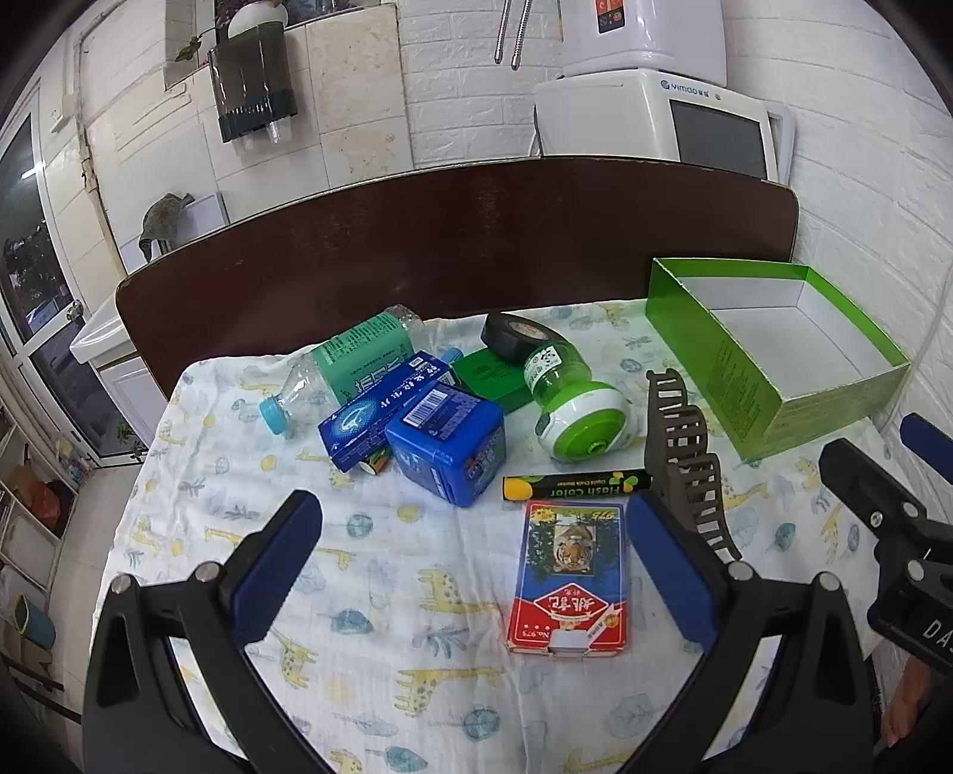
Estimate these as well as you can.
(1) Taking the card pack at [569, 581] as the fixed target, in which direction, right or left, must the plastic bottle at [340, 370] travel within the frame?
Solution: right
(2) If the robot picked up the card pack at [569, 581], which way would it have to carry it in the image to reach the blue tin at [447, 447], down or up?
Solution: up
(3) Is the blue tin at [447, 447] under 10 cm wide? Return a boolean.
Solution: true
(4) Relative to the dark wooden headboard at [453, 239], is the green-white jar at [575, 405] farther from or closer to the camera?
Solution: closer
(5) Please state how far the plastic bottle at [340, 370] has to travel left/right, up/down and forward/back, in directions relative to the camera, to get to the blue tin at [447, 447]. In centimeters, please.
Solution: right: 8.9 cm, down: 4.6 cm, back: 7.0 cm
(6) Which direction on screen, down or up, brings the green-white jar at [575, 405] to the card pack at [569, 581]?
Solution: down
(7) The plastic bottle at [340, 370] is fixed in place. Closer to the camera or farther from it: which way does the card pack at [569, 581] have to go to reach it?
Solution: farther
